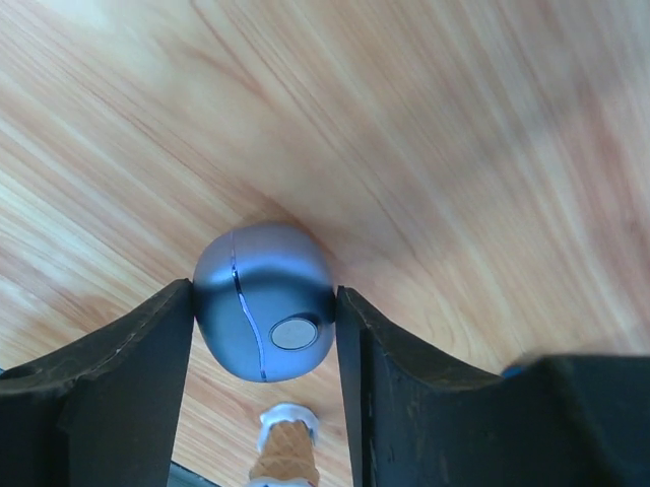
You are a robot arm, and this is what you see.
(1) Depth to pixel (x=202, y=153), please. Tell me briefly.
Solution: It's 13.6 cm away.
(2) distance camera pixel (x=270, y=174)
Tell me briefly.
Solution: Somewhere near 14.2 cm.
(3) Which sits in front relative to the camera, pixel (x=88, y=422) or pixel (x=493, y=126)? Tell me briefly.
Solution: Pixel (x=88, y=422) is the nearer one.
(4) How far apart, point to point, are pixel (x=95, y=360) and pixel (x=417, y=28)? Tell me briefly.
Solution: Around 11.2 cm, point to point.
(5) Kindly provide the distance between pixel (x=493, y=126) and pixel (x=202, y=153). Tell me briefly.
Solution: roughly 9.0 cm
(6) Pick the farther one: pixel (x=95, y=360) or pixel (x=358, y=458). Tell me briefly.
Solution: That would be pixel (x=358, y=458).
